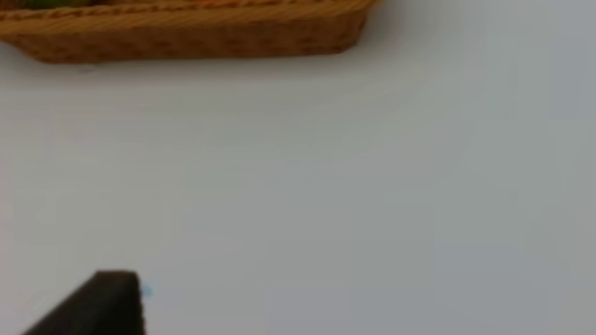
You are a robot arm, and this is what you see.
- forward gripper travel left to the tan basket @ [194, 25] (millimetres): 382
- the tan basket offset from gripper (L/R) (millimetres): left 100
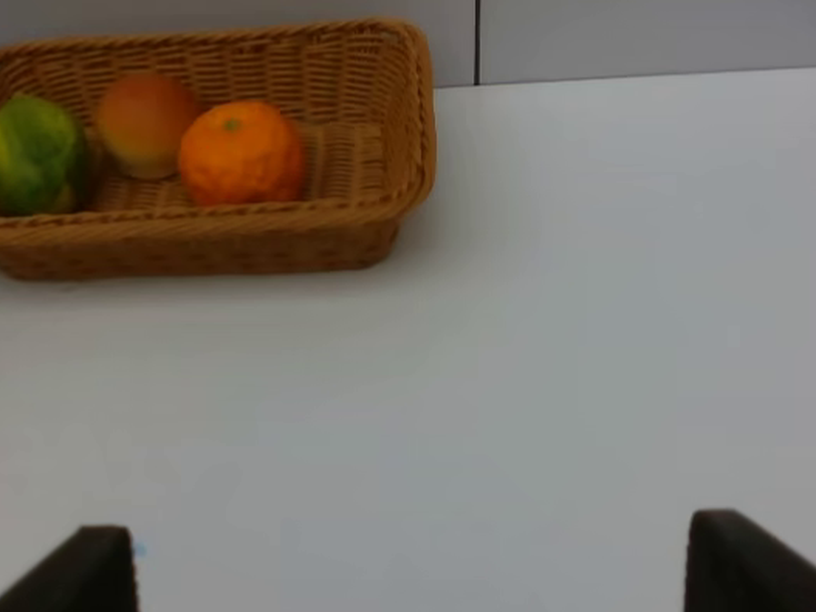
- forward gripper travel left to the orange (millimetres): 434
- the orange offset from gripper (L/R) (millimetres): left 80
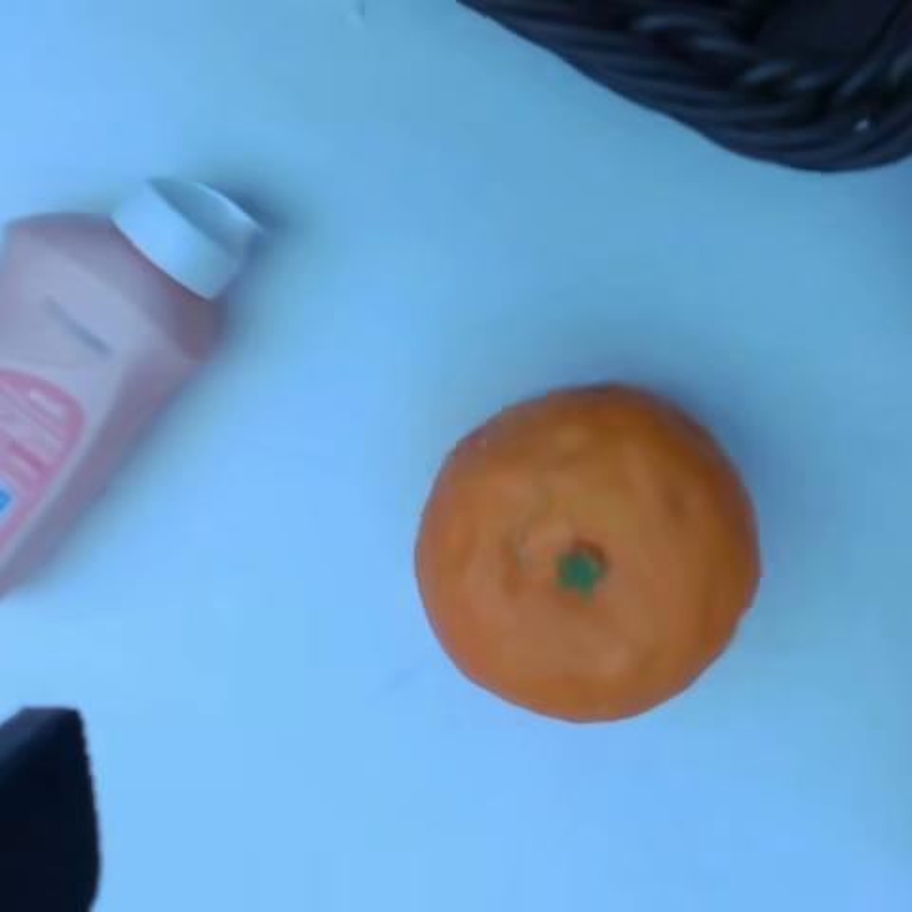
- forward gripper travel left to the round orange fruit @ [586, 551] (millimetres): 97
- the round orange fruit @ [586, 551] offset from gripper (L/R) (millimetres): right 15
